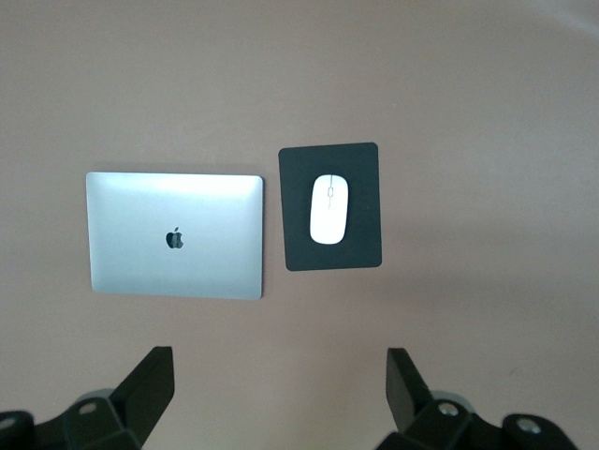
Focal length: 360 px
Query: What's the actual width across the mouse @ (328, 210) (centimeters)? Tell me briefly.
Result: The mouse @ (328, 210) measures 6.1 centimeters across.
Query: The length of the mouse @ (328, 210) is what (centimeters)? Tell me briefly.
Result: At full length, the mouse @ (328, 210) measures close to 11.5 centimeters.
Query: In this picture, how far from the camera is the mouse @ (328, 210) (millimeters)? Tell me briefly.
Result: The estimated depth of the mouse @ (328, 210) from the camera is 593 millimeters.
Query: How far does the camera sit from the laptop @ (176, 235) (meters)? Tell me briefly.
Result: The camera is separated from the laptop @ (176, 235) by 0.621 meters.
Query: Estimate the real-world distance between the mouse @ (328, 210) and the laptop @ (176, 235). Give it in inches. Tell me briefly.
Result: The distance separating the mouse @ (328, 210) and the laptop @ (176, 235) is roughly 10.4 inches.
